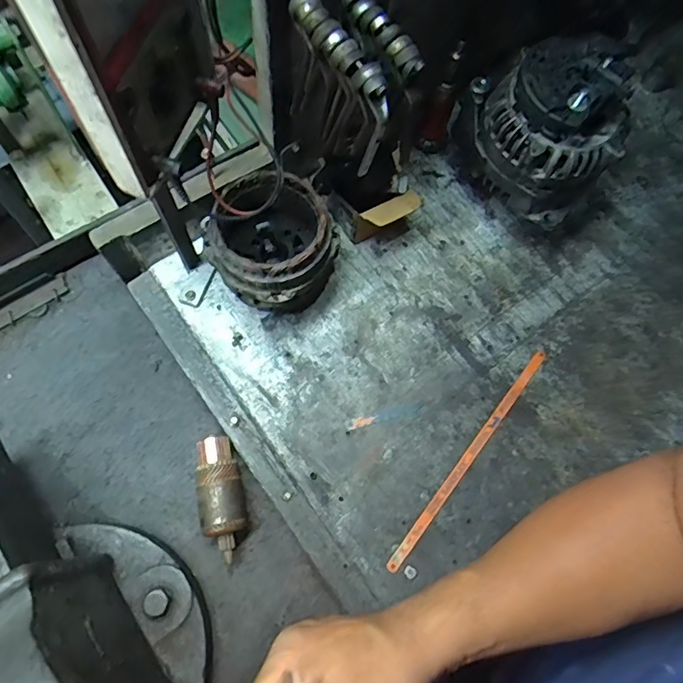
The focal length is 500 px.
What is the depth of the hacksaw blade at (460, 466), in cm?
56.5
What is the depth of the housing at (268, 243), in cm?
56.4
